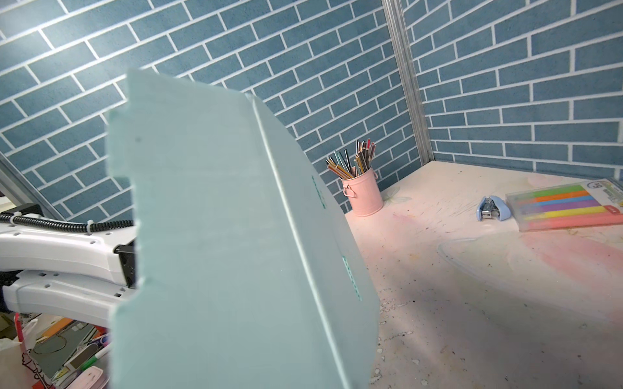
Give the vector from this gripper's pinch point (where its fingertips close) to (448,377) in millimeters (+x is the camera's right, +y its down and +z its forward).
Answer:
(156, 140, 162)

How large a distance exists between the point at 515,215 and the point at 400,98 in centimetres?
50.1

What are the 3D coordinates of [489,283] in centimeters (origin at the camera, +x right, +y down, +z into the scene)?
(25.8, 11.1, 32.7)

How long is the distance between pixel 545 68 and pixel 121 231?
30.03 inches

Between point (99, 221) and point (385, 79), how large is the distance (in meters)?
0.911

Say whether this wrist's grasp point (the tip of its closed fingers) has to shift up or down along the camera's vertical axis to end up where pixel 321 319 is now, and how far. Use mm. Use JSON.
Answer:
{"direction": "up", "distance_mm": 17}

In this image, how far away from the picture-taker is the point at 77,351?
2.181ft

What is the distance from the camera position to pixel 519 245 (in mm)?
359

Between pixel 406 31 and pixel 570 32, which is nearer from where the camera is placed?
pixel 570 32

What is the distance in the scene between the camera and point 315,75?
0.647 metres

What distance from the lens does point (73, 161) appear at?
532 mm

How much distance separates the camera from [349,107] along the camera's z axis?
698mm

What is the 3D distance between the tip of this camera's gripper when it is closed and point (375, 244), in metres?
0.444

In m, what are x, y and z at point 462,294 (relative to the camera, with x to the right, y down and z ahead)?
(0.220, 0.128, 0.331)

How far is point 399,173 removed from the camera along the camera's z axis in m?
0.810

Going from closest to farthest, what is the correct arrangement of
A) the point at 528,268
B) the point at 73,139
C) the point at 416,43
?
1. the point at 528,268
2. the point at 73,139
3. the point at 416,43

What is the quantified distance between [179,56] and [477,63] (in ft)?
2.372

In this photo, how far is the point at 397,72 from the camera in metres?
0.720

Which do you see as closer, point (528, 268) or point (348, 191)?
point (528, 268)

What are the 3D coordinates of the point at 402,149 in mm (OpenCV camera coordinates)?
(308, -181, 792)

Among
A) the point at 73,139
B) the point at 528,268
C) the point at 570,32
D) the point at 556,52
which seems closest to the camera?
the point at 528,268

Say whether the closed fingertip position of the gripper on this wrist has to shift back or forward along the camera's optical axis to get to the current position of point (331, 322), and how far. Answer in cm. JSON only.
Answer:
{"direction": "back", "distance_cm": 2.4}

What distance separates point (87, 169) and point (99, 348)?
47.3 cm

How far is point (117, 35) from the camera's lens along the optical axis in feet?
1.645

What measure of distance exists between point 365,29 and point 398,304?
2.331 ft

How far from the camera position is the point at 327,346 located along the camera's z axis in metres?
0.065

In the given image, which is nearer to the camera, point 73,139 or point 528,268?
point 528,268
